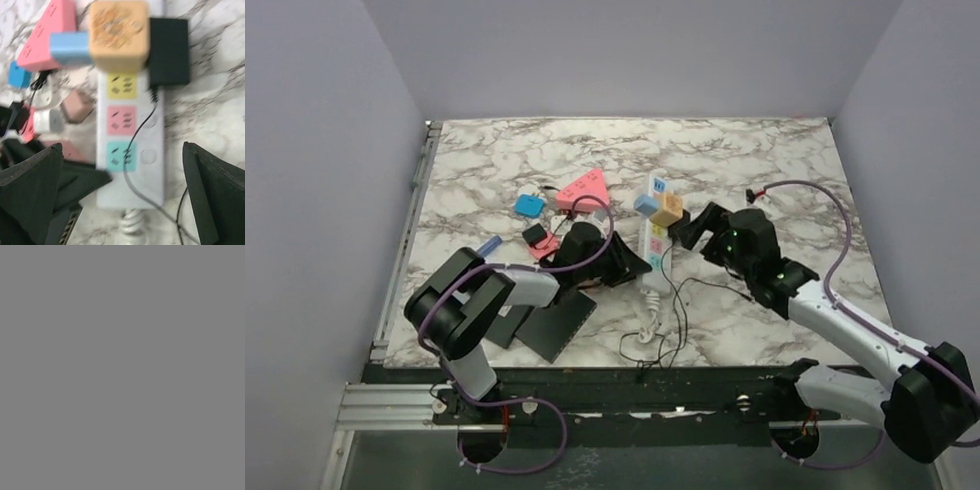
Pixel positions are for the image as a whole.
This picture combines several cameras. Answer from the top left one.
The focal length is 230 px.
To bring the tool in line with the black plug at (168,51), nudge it right.
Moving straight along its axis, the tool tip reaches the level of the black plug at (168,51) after 11 centimeters.
